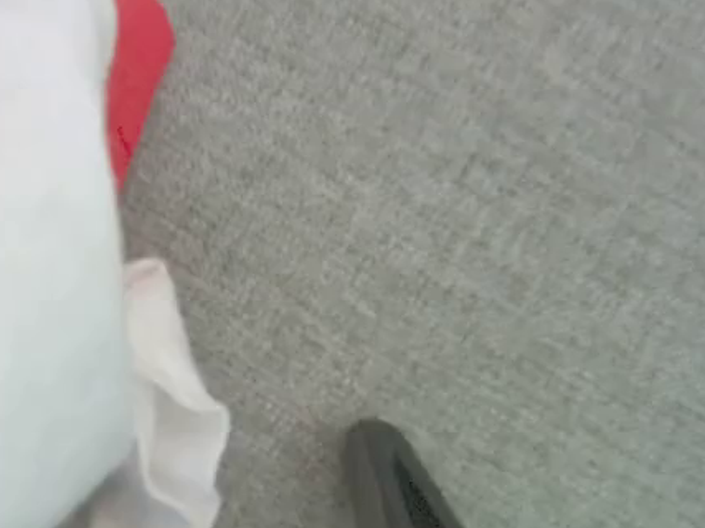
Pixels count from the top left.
How much distance separates the camera from pixel (686, 12)?
Answer: 11.5 cm
How far is pixel (529, 337) from me, looking through this camera?
Answer: 10.2 cm
Where along the depth axis is pixel (479, 15), counting from the camera?
Answer: 11.1 cm
Range to pixel (525, 358)?
Answer: 10.1 cm
